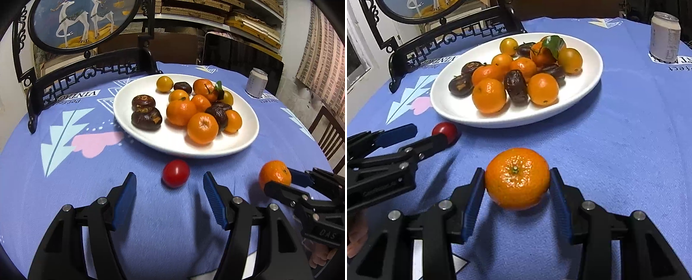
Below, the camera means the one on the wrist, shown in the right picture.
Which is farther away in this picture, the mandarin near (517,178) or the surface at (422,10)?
the surface at (422,10)
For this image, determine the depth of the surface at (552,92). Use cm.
18.2 cm
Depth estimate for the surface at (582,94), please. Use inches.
6.3 in
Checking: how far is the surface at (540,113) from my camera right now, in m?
0.156 m
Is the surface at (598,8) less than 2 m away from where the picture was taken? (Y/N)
Y
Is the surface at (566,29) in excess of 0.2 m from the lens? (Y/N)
Y
